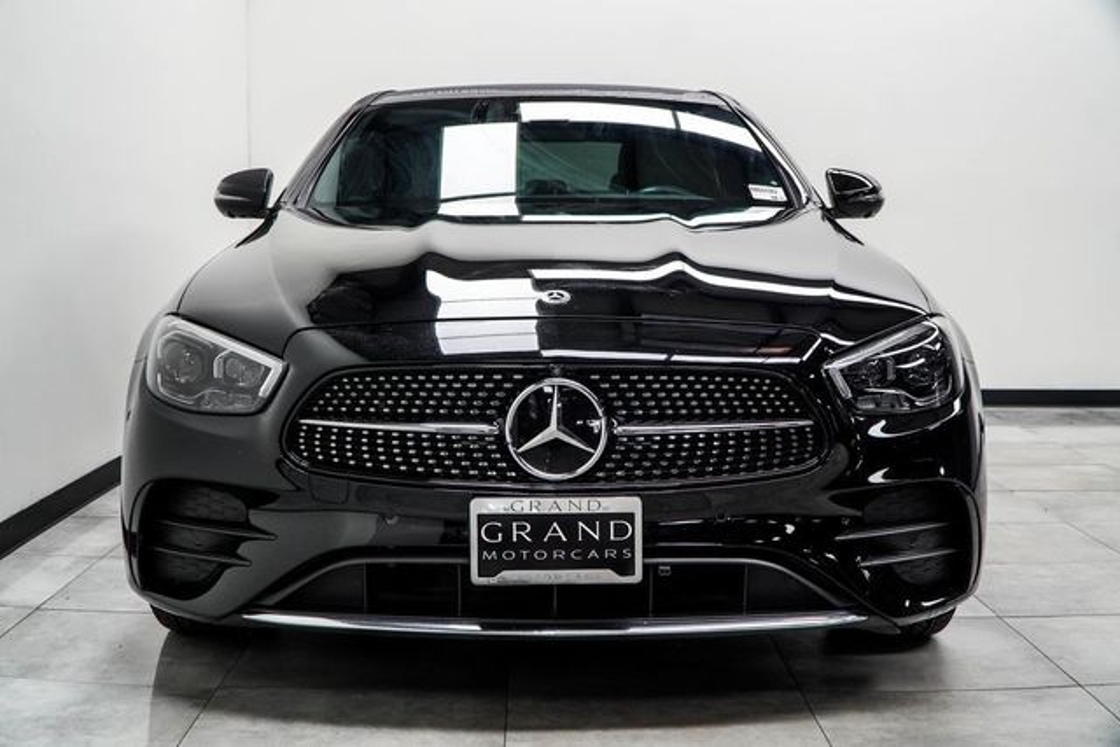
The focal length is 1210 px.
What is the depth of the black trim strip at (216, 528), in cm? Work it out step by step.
Endpoints: (161, 524), (272, 537)
Actual size ≈ 22.2 cm
Apparent size = √((272 − 161)² + (537 − 524)²) = 112 px
Depth = focal length × actual size / apparent size = 1210 × 22.2 / 112 = 239.8 cm
